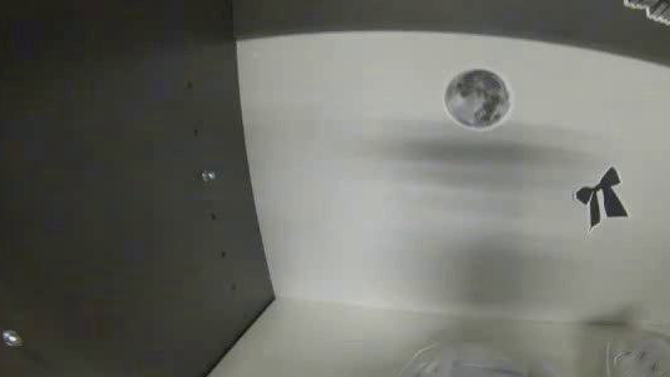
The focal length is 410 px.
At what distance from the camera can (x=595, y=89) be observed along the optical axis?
0.202m

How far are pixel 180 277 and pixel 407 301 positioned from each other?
181 millimetres

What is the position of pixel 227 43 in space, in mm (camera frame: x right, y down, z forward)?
(-76, -113, 250)

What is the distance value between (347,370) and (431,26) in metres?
0.252

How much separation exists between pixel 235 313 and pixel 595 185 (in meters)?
0.277

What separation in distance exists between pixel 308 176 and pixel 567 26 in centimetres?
20.5

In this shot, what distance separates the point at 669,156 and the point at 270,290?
1.099 feet

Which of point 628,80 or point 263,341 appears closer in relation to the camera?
point 628,80

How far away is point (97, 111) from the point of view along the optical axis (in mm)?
160

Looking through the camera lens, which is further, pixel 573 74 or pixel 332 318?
pixel 332 318

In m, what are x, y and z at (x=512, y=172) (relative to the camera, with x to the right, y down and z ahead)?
(0.114, -0.014, 0.242)

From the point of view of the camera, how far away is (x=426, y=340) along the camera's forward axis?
0.266 meters

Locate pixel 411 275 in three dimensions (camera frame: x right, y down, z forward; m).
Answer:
(0.058, 0.076, 0.296)

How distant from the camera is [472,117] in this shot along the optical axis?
0.772ft

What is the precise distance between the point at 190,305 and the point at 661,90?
1.103 ft

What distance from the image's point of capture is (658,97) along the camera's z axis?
0.187 metres

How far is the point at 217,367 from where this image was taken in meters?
0.244

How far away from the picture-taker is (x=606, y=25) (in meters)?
0.182

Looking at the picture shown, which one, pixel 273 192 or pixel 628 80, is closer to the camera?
pixel 628 80

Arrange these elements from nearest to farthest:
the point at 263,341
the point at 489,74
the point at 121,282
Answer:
the point at 121,282 < the point at 489,74 < the point at 263,341

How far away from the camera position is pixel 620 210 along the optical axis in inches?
8.87

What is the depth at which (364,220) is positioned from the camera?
28.7cm

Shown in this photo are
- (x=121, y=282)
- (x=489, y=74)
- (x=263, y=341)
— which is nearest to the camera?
(x=121, y=282)
